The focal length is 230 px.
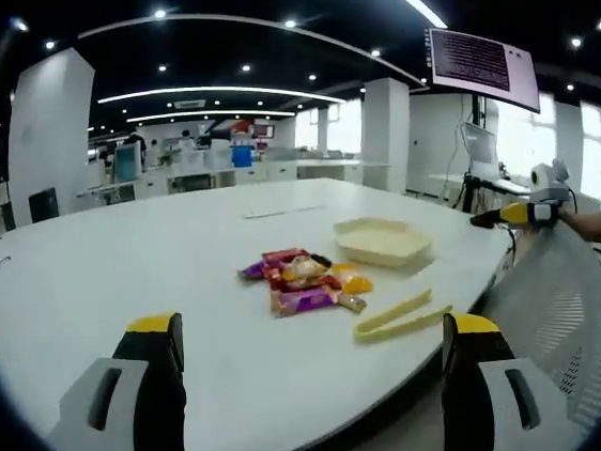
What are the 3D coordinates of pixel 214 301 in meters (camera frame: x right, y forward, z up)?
(-0.120, 0.284, -0.106)

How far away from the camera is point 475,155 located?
71.1 cm

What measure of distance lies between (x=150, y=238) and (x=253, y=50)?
3.881 metres

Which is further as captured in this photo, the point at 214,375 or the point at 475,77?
the point at 475,77

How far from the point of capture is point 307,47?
2910 mm

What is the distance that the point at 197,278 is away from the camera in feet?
1.102

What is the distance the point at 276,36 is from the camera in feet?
8.319

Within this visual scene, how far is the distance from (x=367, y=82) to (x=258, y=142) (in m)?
2.894

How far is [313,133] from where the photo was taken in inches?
216.95

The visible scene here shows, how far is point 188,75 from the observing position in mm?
3439

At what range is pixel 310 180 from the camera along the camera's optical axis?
135.6cm

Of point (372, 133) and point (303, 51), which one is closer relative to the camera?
point (303, 51)

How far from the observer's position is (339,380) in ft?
0.563

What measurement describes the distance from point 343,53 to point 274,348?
4293 mm

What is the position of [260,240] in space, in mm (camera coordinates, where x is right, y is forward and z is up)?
(-88, 488, -34)

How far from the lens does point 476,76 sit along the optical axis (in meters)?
0.573

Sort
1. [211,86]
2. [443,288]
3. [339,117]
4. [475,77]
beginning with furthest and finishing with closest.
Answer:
[339,117]
[211,86]
[475,77]
[443,288]

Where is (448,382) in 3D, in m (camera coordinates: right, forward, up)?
(0.054, 0.056, -0.060)

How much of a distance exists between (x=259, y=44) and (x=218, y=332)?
3.978 meters

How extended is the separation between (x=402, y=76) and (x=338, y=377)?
5077 mm

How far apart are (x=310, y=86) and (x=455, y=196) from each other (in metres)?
4.423

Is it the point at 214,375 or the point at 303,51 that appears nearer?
the point at 214,375

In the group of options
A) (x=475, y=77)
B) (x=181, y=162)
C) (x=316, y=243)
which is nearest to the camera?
(x=316, y=243)
